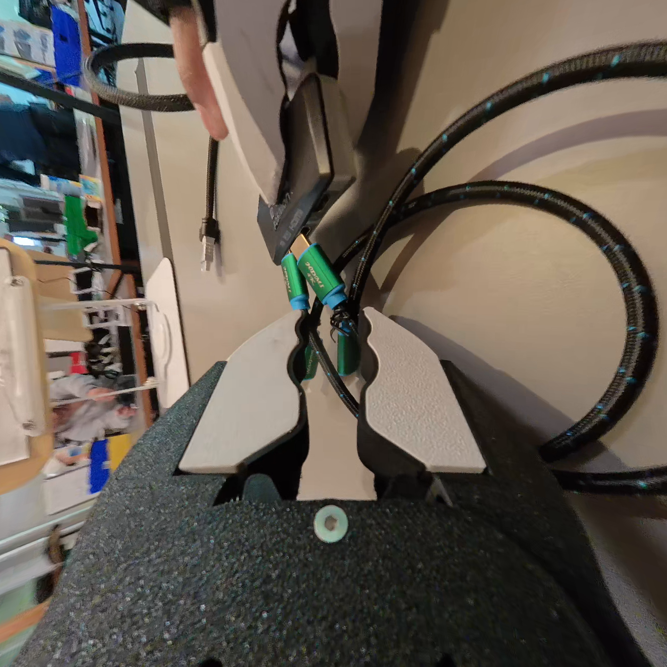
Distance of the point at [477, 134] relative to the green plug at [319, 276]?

0.089 m

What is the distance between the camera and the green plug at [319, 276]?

0.139 m

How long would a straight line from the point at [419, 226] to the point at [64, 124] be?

4.509 m

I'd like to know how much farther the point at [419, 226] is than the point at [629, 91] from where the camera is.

0.052 m

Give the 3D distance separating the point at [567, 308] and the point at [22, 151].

4.176 m

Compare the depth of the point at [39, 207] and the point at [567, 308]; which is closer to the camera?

the point at [567, 308]

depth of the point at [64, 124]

2.914 m

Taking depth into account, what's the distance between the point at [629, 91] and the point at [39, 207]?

4.227 m

